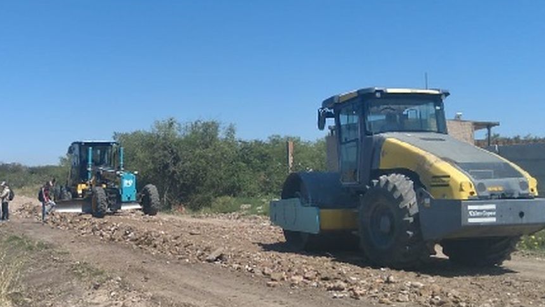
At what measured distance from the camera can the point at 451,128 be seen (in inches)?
713

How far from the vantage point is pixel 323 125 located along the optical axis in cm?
1437

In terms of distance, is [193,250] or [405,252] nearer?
[405,252]

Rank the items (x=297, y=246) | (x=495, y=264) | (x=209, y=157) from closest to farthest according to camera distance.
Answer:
(x=495, y=264)
(x=297, y=246)
(x=209, y=157)

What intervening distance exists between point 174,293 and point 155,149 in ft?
90.6

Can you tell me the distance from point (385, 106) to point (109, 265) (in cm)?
574

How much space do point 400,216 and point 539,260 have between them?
14.0 feet

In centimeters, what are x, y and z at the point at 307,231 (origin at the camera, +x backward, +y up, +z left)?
(-1390, -146, -65)

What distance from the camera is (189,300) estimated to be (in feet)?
31.9

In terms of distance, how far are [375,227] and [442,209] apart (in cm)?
149

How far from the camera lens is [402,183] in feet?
37.8

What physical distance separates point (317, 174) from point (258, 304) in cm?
568

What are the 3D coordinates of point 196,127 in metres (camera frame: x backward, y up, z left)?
(-39.09, 1.40, 4.05)

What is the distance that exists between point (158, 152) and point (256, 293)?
2793cm

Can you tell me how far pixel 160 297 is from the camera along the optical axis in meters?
10.0

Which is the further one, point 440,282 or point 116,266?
point 116,266

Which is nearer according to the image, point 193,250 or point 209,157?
point 193,250

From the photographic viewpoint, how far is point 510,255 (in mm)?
13272

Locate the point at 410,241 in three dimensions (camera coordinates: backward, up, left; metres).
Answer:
(-11.27, -1.31, -2.05)

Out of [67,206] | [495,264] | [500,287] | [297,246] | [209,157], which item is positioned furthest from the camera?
[209,157]

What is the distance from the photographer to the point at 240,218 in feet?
90.5

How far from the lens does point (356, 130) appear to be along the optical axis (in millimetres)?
13376

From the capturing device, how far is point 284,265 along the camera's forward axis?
11900 millimetres
